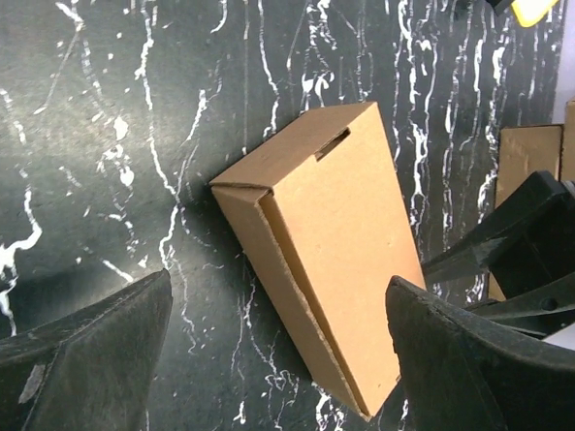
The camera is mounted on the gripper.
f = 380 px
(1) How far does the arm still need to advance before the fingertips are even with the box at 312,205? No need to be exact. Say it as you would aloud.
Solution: Five centimetres
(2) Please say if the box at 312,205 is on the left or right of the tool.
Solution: Right
